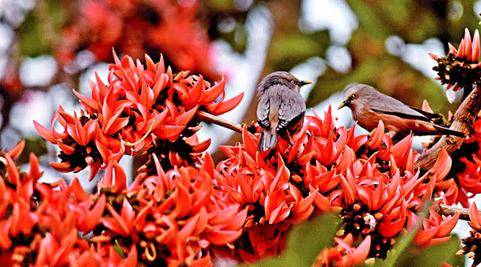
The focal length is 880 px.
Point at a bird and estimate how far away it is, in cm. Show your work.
Location: (391, 114)
Opposite edges: (344, 97), (464, 136)
Size in pixels = √((464 - 344)² + (136 - 97)²) = 126 px
Physical size ≈ 19.0 cm
Depth = focal length × physical size / size in pixels = 880 × 19.0 / 126 = 132.7 cm
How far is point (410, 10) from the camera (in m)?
1.683
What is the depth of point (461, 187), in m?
1.082
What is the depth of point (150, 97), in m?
0.972
